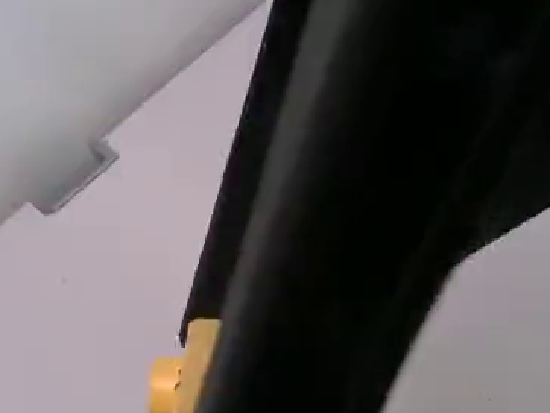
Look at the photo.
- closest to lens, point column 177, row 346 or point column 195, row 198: point column 177, row 346
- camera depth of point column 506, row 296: 0.268m
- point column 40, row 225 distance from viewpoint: 0.388m
